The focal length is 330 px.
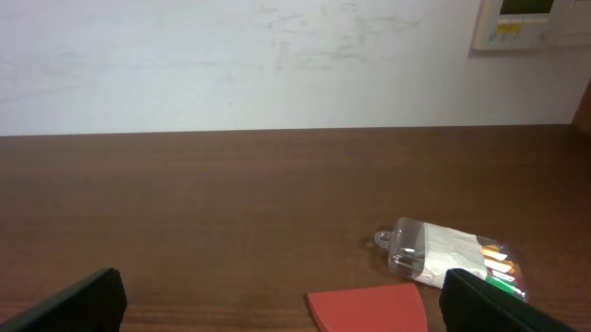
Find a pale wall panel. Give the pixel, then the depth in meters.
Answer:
[533,9], 0.541 meters

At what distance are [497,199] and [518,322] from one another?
1.419 ft

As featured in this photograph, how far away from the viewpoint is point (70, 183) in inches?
18.16

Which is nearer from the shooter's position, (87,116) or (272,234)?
(272,234)

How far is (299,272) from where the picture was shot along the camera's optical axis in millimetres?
327

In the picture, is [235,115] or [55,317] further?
[235,115]

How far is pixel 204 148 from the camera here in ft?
1.853

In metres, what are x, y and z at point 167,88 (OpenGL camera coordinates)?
(-0.229, 0.139, -0.585)

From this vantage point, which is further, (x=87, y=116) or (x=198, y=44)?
(x=87, y=116)

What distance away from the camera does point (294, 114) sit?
62.3 cm

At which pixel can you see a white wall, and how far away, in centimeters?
[211, 50], 55.8 centimeters

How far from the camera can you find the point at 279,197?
17.27 inches

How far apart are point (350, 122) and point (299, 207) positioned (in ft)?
0.902

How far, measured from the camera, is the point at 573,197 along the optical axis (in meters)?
0.445

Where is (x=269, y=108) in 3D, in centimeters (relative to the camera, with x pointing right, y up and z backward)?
(-4.9, 10.7, -61.5)

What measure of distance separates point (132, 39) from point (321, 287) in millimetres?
497

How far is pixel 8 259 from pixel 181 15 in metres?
0.411

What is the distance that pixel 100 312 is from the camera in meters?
0.081

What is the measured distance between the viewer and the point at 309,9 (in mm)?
536
